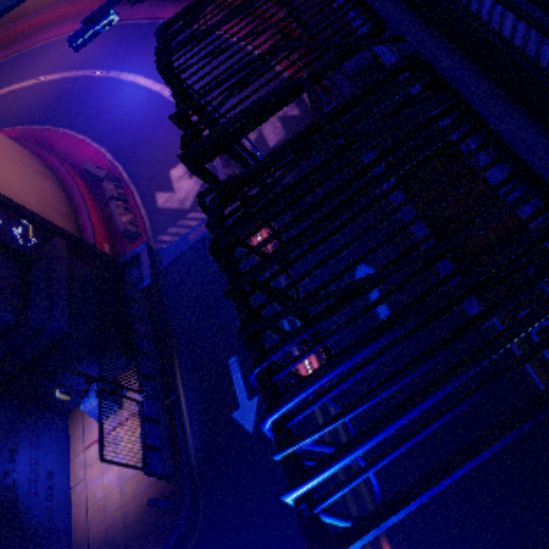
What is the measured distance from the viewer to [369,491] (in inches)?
651

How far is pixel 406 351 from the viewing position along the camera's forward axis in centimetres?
1748

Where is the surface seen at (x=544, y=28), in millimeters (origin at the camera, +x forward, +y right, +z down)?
(2075, 1136, -1034)

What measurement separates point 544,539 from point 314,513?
1284 centimetres

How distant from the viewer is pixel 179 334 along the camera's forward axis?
77.4 feet

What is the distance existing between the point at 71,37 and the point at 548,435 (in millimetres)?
13713

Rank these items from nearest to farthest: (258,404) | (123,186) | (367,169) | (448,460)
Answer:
(448,460)
(367,169)
(258,404)
(123,186)

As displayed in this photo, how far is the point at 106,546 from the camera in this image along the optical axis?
2099 centimetres

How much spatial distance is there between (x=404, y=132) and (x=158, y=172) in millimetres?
14814

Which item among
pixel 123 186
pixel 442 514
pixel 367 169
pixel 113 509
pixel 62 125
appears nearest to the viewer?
pixel 367 169

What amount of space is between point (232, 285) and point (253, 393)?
16.5 meters

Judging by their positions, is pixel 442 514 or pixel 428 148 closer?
pixel 428 148

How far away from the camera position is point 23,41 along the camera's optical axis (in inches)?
1969

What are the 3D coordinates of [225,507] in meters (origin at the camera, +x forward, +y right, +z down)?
(19.13, -1.19, 6.77)

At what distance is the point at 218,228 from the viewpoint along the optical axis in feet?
15.5

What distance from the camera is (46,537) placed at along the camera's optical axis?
69.8 feet

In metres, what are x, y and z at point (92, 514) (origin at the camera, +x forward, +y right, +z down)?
(21.91, -5.61, 7.56)

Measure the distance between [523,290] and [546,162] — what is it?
2.36 ft

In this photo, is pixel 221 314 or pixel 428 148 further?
pixel 221 314

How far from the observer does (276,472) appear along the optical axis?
1856cm

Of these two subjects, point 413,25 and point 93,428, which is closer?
point 413,25

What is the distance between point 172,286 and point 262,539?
35.1ft

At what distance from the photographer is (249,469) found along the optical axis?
19169mm
